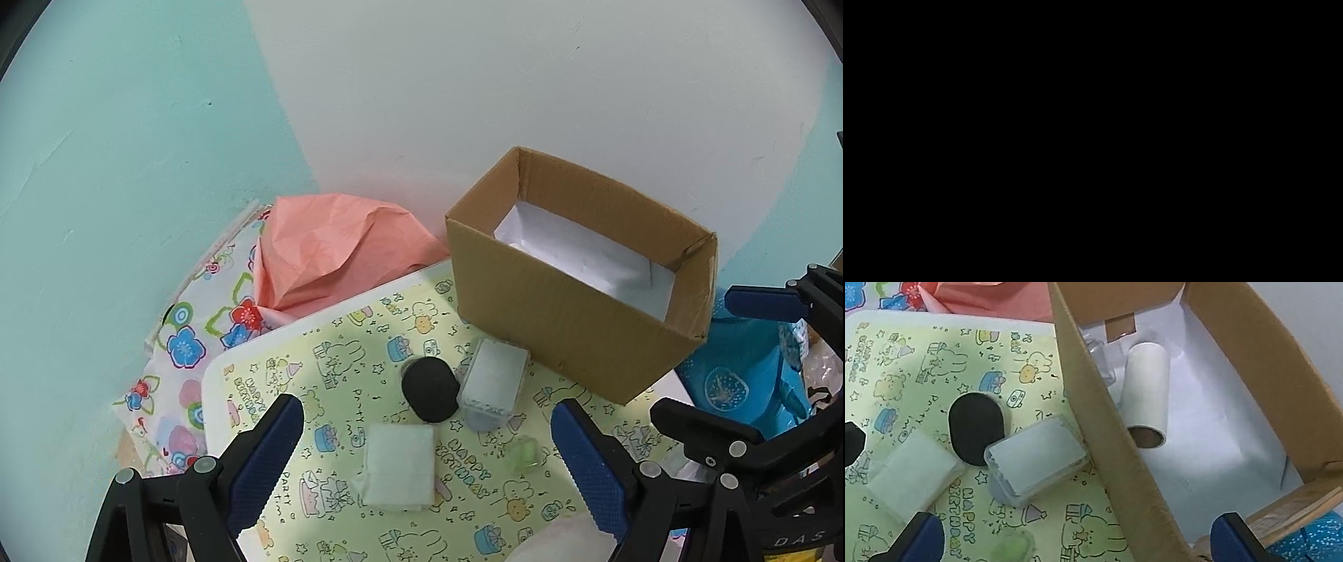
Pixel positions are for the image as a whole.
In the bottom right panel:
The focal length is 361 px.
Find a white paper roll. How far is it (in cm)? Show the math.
Pixel: (1145, 392)
Endpoints: (1120, 394), (1167, 396)
Size in pixels = √((1167 − 1120)² + (396 − 394)²) = 47 px
Real size ≈ 4.2 cm
Distance from the camera = focal length × real size / size in pixels = 361 × 4.2 / 47 = 32.3 cm
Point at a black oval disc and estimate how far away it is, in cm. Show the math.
Pixel: (976, 427)
Endpoints: (956, 453), (996, 396)
Size in pixels = √((996 − 956)² + (453 − 396)²) = 70 px
Real size ≈ 6.2 cm
Distance from the camera = focal length × real size / size in pixels = 361 × 6.2 / 70 = 32.0 cm
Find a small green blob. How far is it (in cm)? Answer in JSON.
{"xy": [1011, 550], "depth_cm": 29.0}
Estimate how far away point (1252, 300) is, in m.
0.215
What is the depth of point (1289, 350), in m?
0.201
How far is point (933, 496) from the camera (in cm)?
28.6
